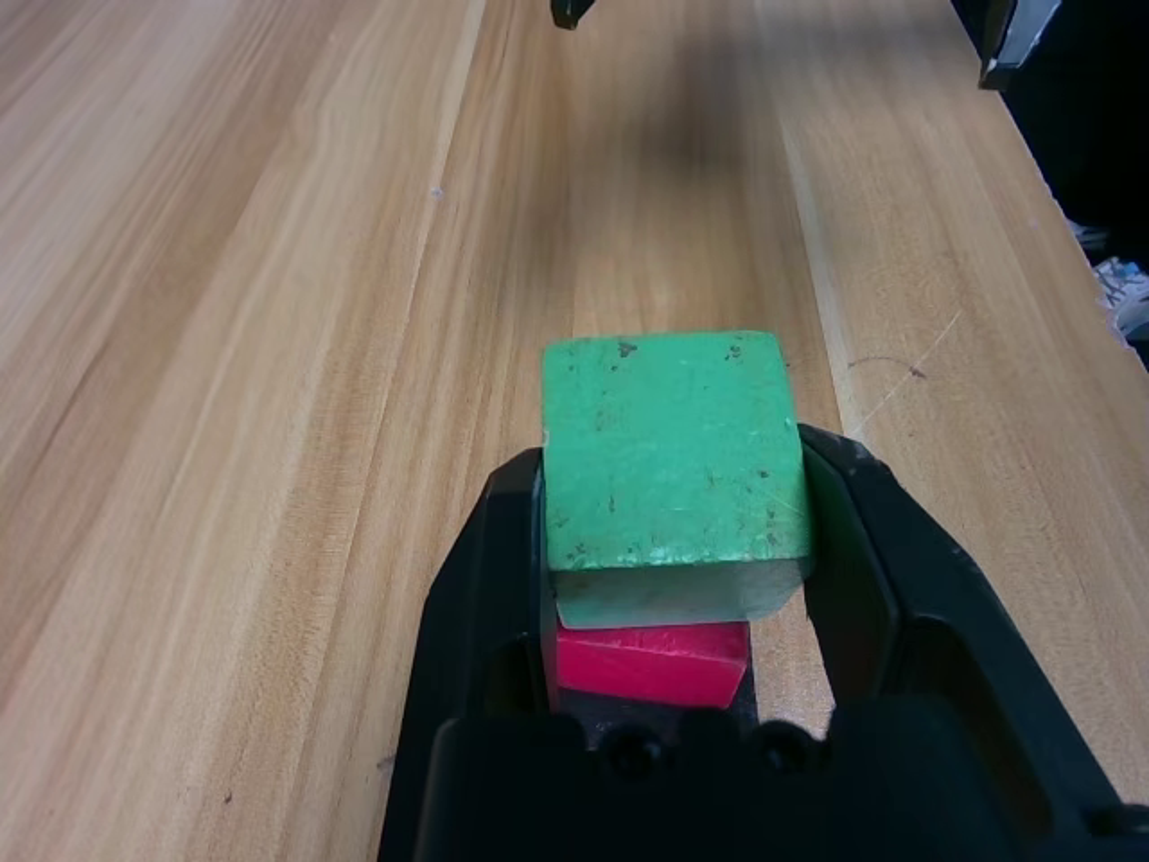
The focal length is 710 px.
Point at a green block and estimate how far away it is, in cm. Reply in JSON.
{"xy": [672, 449], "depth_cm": 11.6}
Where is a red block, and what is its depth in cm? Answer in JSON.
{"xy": [684, 665], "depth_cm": 13.4}
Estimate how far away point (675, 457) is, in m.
0.115
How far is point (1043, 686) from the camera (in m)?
0.073
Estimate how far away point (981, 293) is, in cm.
22.7
